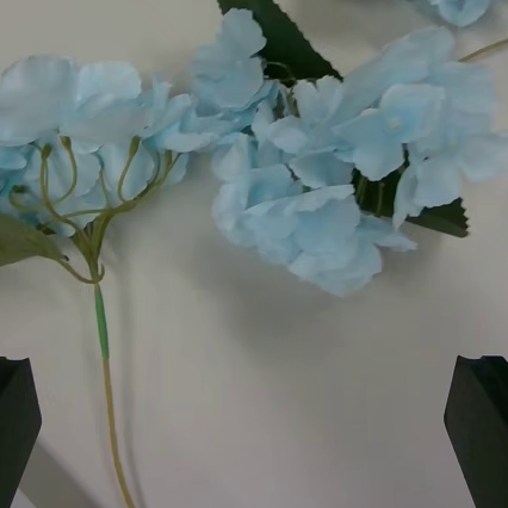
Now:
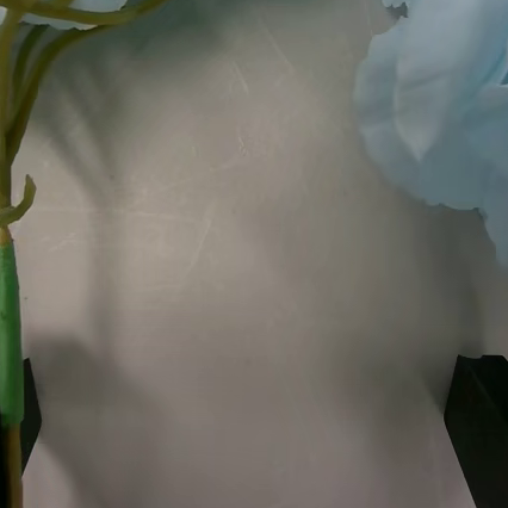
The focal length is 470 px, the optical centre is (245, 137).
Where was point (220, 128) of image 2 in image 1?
[164, 235]
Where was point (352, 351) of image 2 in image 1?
[229, 315]
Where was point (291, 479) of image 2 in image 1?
[214, 374]
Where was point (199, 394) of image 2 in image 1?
[171, 346]
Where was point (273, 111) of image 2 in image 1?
[184, 225]
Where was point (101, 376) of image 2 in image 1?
[129, 348]
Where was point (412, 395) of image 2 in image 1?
[255, 328]
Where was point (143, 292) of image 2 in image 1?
[142, 308]
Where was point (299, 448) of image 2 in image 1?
[215, 360]
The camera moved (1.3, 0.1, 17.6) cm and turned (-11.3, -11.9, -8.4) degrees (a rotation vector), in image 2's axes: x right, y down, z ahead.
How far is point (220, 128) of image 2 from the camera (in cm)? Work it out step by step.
In image 1: (164, 235)
Lens distortion: small
With the camera's turn undone = (164, 235) rotated by (11.3, 11.9, 8.4) degrees = (257, 135)
Disparity in x = 257 − 220 = 37 px
Pixels from centre = 257 − 245 = 12 px
Depth = (focal length × move right − pixels from centre × move ahead) / disparity = (470 × 1.3 − 12 × 17.6) / 37 = (611 − 211.2) / 37 = 399.8 / 37 = 10.8 cm
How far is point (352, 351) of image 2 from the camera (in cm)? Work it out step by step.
In image 1: (229, 315)
Lens distortion: small
With the camera's turn undone = (229, 315) rotated by (11.3, 11.9, 8.4) degrees = (307, 219)
Disparity in y = 219 − 351 = -132 px
Pixels from centre = 219 − 137 = 82 px
Depth = (focal length × move down − pixels from centre × move ahead) / disparity = (470 × 0.1 − 82 × 17.6) / (-132) = (47 − 1443.2) / (-132) = -1396.2 / (-132) = 10.6 cm
